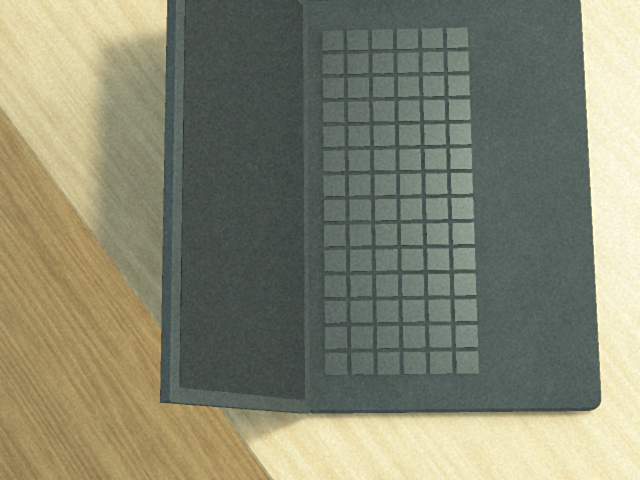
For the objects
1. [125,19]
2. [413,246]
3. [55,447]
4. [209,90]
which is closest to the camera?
[209,90]

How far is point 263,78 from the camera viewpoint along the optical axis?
817 mm

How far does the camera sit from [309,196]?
34.39 inches

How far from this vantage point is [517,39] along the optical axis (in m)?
0.888

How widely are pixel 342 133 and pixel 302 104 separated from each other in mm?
37

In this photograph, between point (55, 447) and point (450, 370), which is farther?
point (55, 447)

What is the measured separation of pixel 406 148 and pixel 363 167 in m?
0.036

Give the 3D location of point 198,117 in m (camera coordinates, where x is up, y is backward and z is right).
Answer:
(0.076, -0.725, -0.076)

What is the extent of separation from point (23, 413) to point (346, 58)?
3.357 ft

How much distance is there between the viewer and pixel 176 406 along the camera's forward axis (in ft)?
5.610

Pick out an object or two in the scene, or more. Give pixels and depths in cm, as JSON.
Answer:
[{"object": "laptop", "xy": [378, 207], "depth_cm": 86.8}]

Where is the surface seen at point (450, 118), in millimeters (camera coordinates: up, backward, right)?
(91, -878, 98)

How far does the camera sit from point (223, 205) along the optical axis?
0.746m

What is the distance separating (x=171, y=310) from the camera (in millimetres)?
679

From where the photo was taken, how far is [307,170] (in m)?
0.876

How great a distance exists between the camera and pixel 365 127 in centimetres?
88.0

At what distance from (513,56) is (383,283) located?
200mm

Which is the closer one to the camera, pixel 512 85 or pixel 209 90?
pixel 209 90
